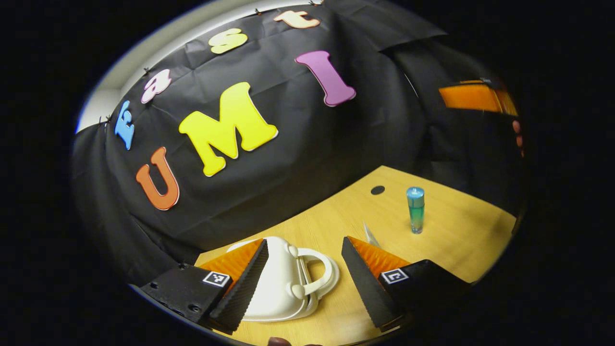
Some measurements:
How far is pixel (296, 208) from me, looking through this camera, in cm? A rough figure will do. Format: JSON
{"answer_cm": 60}
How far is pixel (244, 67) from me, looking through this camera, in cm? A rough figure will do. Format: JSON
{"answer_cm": 45}
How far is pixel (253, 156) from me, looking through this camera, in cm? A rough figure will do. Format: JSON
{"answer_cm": 52}
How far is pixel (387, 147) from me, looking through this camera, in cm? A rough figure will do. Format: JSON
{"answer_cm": 62}
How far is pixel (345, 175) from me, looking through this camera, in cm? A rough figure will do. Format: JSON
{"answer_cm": 60}
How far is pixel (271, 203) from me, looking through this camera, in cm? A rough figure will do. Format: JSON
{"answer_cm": 58}
